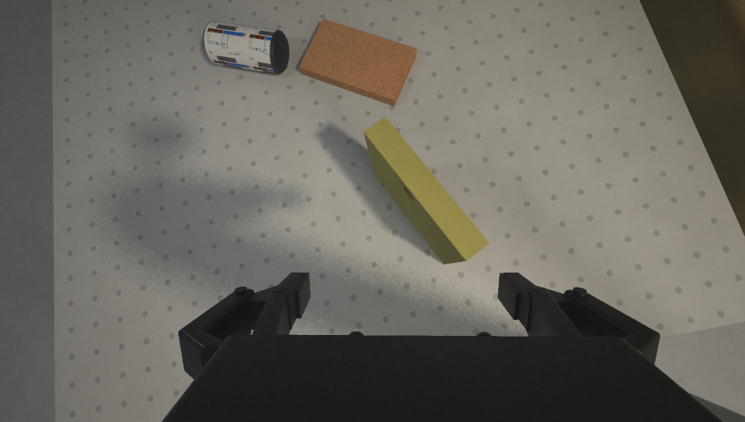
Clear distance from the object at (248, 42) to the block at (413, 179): 0.235 meters
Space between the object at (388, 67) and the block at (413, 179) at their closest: 0.100 meters
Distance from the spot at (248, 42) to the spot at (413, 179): 0.370 meters
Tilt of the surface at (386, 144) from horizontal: 0°
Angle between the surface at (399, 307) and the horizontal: 0°
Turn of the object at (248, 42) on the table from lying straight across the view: 13°
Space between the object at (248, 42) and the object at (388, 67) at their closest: 0.029 meters
